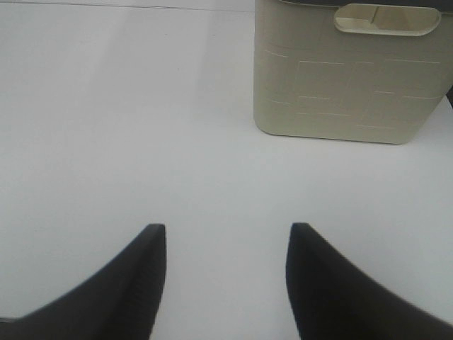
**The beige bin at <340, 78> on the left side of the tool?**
nope

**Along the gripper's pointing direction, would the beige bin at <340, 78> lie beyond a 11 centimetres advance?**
yep

